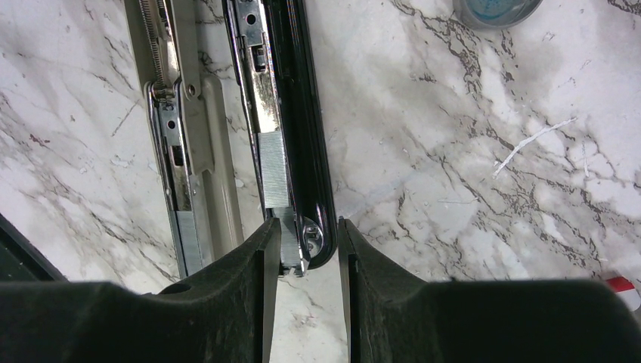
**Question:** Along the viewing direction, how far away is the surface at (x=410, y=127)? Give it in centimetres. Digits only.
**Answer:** 16.5

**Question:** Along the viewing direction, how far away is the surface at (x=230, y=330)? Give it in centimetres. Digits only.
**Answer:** 6.5

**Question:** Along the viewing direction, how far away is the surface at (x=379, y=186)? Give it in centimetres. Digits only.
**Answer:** 17.8

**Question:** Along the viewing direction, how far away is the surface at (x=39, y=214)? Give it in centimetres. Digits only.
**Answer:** 23.0

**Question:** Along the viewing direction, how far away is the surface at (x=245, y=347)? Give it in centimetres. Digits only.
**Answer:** 7.7

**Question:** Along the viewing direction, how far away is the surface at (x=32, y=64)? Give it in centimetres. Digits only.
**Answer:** 19.2

